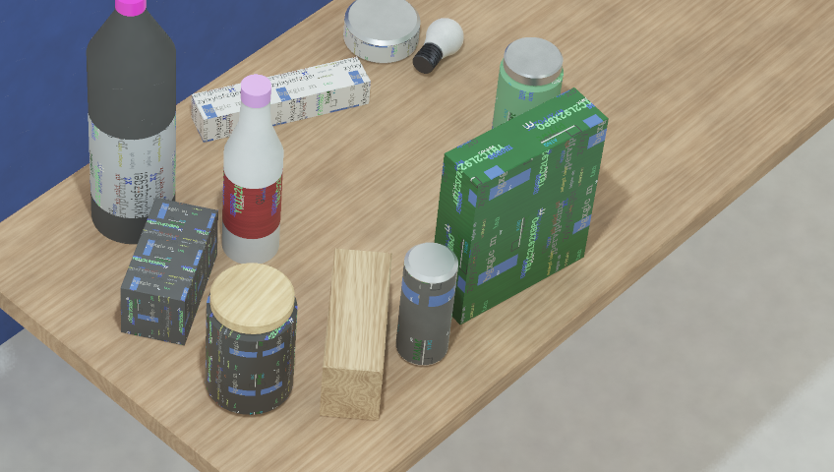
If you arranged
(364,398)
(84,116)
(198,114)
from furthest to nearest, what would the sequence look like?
(84,116)
(198,114)
(364,398)

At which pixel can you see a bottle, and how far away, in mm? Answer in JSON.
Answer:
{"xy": [253, 179], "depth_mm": 2580}

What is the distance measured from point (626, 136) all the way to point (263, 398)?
566 mm

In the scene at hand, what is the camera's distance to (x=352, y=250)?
259.4cm

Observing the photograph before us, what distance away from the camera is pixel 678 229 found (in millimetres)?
2752

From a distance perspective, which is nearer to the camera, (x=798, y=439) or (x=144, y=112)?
(x=144, y=112)

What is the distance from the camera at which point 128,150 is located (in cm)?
258.0

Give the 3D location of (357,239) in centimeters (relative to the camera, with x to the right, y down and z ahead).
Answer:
(-6.2, 0.4, 271.0)

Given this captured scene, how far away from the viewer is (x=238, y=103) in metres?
2.781

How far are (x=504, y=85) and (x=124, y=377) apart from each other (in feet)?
1.685

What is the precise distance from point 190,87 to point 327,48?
0.631 meters

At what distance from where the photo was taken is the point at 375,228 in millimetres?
2722

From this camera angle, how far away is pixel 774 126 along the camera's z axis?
9.412 ft

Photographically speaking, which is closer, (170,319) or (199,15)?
(170,319)

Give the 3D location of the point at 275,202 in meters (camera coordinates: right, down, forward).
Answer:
(-0.143, -0.034, 2.623)

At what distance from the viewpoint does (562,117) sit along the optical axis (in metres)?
2.558

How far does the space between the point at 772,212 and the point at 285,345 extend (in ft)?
4.729

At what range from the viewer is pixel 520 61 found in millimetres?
2717

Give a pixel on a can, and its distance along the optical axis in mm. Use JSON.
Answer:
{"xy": [382, 29], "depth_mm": 2877}
